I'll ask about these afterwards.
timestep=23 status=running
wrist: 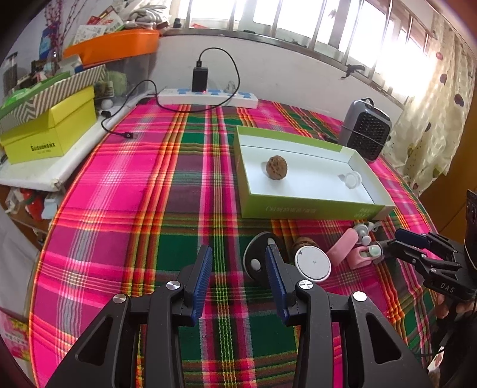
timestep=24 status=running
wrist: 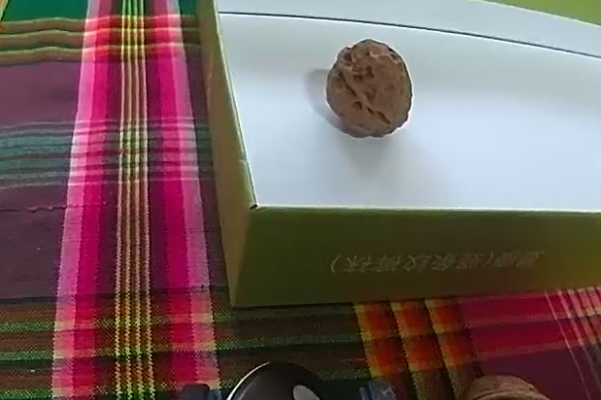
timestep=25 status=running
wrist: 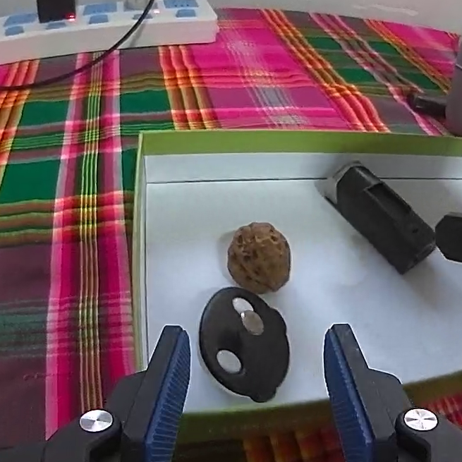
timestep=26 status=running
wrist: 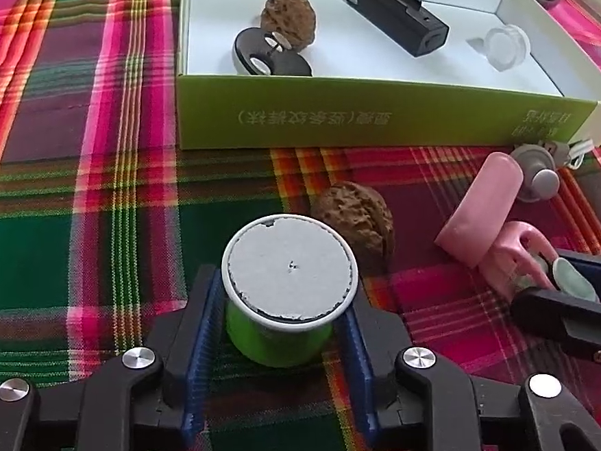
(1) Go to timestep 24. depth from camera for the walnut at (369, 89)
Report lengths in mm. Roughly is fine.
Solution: 180 mm
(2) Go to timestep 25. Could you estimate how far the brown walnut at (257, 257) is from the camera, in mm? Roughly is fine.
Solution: 178 mm
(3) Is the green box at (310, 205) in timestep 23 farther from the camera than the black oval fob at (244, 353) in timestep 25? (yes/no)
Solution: Yes
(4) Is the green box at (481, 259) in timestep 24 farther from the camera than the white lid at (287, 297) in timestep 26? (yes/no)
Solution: Yes
